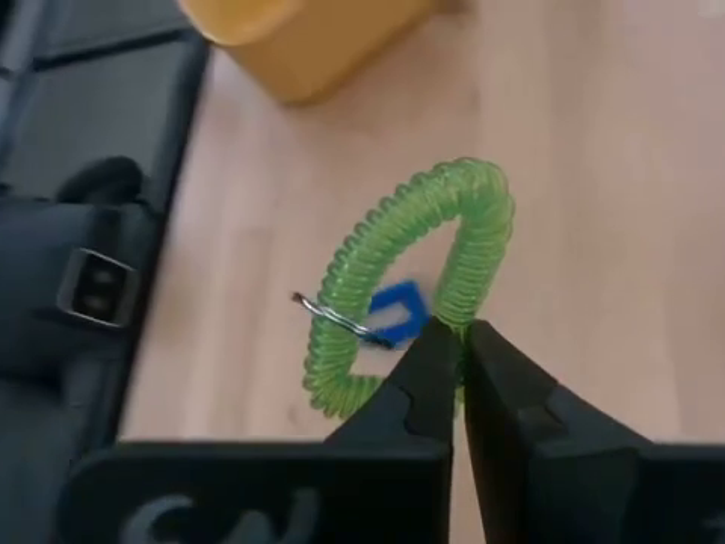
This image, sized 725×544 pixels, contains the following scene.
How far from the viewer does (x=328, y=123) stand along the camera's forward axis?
14.32 inches

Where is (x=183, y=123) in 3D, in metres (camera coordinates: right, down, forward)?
(-0.147, -0.123, 0.421)

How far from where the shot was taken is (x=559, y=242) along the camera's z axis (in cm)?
27.1

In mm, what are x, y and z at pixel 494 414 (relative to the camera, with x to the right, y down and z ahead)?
(20, 22, 73)

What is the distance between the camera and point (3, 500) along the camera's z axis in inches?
13.23

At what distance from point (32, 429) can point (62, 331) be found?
0.075 m

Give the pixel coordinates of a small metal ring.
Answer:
(320, 310)

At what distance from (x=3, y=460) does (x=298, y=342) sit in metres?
0.217

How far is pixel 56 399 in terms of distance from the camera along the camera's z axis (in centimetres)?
35.1

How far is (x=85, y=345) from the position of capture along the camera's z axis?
346 millimetres

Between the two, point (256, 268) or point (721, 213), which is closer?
point (721, 213)

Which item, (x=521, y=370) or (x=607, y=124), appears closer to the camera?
(x=521, y=370)

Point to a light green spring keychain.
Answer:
(475, 250)

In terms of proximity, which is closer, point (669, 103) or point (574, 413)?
point (574, 413)

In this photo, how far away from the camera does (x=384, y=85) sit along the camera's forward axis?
359 mm

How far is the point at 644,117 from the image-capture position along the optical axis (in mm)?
279

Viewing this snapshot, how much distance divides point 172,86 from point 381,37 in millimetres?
195

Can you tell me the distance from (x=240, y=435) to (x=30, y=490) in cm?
14.9

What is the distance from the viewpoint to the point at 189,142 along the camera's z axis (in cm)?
40.9
